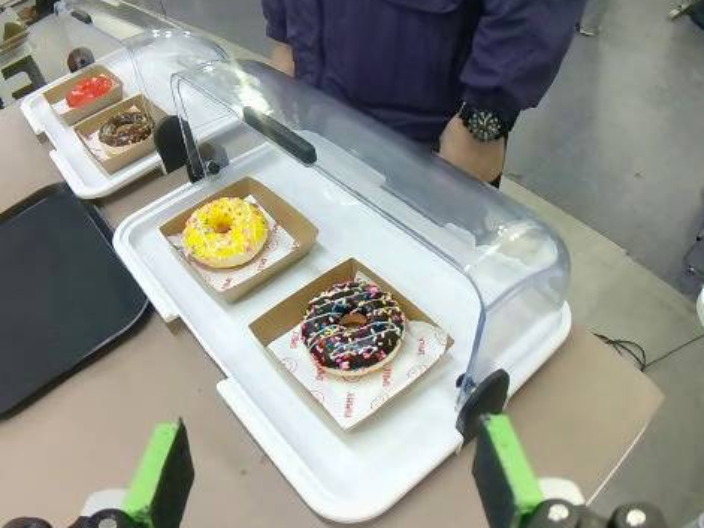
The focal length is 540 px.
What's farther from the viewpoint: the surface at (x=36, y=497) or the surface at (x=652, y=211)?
The surface at (x=652, y=211).

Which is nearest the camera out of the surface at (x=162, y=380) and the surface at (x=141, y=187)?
The surface at (x=162, y=380).

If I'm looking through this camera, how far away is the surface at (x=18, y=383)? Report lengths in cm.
49.0 cm.

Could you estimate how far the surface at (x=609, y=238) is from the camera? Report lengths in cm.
157.9 cm.

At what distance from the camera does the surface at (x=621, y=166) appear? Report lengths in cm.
178.1 cm.

